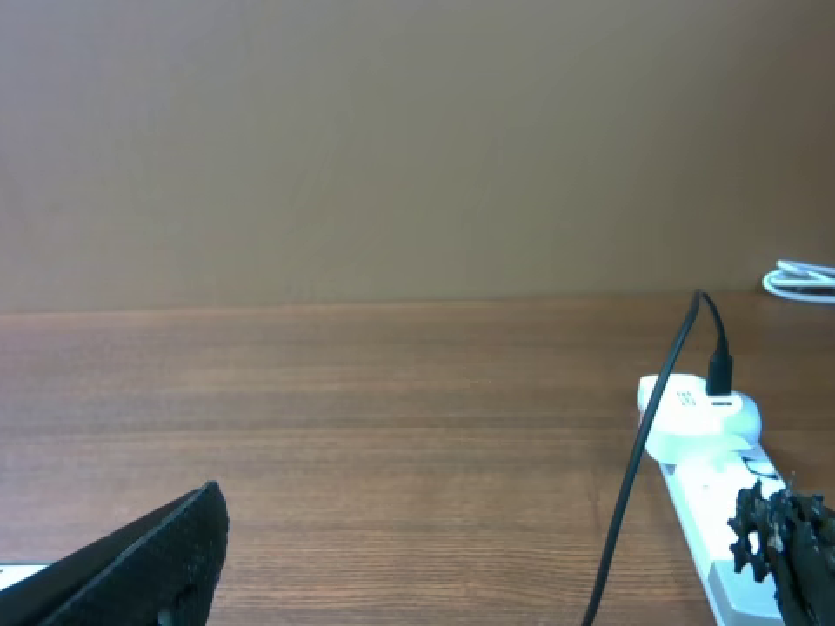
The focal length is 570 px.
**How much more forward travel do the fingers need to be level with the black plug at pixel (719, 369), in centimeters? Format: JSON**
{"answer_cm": 22.8}

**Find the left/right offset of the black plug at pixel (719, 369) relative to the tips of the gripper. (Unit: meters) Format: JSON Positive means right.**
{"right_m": 0.133}

